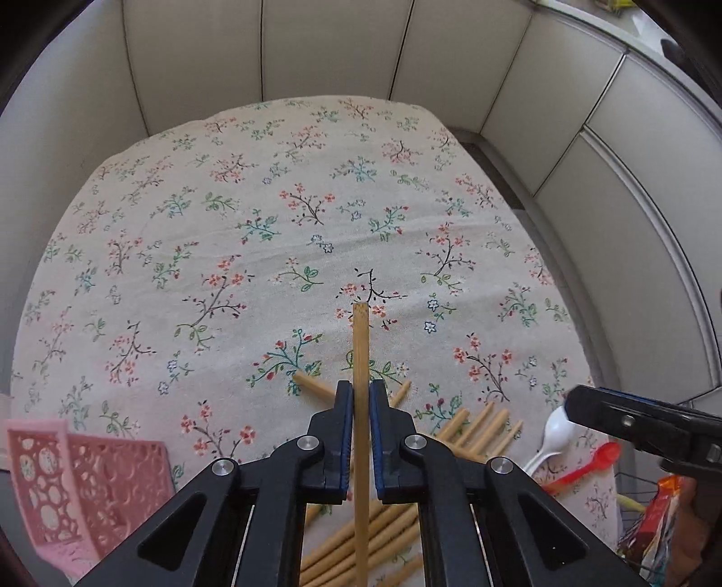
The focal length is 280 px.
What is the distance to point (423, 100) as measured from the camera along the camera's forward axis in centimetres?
72.4

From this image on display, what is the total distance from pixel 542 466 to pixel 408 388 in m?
0.142

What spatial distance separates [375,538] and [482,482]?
0.401ft

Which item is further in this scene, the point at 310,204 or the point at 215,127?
the point at 215,127

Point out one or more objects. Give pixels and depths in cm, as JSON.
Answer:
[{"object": "cream floral-print tablecloth", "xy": [280, 190], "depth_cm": 24.9}]

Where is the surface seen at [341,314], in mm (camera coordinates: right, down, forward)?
(-15, -2, 203)

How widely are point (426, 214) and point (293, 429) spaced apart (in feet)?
0.744

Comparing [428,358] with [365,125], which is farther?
[365,125]

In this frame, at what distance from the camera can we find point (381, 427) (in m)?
0.088

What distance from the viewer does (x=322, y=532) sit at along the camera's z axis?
138 mm

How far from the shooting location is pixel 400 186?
27.3cm

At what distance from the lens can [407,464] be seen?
7.4cm

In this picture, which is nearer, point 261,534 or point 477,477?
point 261,534

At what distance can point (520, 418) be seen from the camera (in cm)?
18.7

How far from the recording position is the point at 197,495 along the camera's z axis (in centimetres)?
5.3

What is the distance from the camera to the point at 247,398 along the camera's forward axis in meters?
0.167

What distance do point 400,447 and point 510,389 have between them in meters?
0.159

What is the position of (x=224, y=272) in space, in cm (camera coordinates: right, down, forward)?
(-11.2, -3.6, 20.4)
